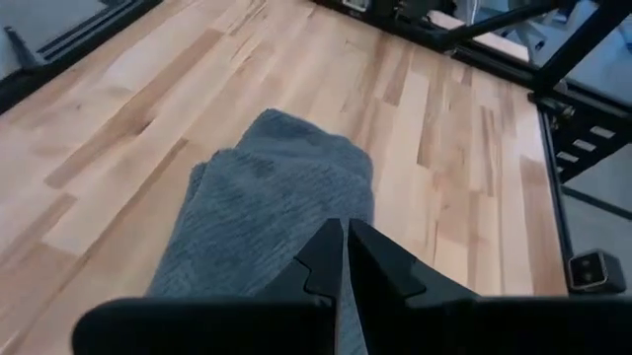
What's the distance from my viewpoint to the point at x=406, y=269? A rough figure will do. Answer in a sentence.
The estimated depth of the point at x=406, y=269 from the camera is 7 centimeters.

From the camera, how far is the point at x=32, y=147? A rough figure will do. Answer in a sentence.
The z-distance from the camera to the point at x=32, y=147 is 36 centimeters.

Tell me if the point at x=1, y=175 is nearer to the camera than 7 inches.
No.

